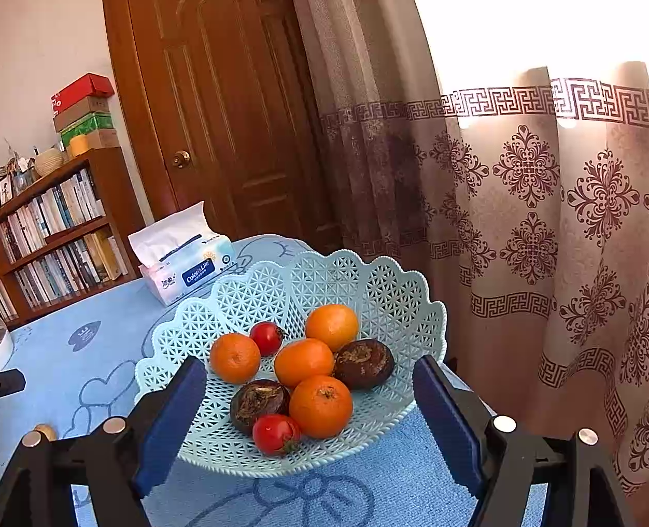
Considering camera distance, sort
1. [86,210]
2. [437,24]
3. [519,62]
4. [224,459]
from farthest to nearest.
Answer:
[86,210], [437,24], [519,62], [224,459]

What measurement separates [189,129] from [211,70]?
261mm

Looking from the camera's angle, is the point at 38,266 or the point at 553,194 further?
the point at 38,266

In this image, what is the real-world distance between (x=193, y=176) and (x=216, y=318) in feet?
3.606

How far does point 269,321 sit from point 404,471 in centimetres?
16.3

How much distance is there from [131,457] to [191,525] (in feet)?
0.419

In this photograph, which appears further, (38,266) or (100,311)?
(38,266)

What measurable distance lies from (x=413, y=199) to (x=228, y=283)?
0.704m

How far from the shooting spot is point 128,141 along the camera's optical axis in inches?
42.66

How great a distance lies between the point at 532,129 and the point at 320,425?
0.552 m

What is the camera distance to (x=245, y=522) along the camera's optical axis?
0.422 ft

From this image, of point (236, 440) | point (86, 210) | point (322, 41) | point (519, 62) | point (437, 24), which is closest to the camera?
point (236, 440)

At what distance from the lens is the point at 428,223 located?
0.860 meters

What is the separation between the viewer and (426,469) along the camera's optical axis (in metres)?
0.142

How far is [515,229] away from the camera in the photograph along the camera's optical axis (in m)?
0.514

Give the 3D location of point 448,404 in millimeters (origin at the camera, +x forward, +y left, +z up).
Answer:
(82, -37, -41)

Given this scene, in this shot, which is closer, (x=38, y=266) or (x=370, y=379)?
(x=370, y=379)

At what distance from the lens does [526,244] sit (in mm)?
520

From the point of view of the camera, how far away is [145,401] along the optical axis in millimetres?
77

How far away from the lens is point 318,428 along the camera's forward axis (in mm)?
164

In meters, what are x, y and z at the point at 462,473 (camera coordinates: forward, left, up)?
(0.065, -0.037, -0.054)

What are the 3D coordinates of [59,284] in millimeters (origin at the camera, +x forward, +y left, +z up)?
(1078, 1197, -83)

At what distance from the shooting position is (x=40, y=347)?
337 mm
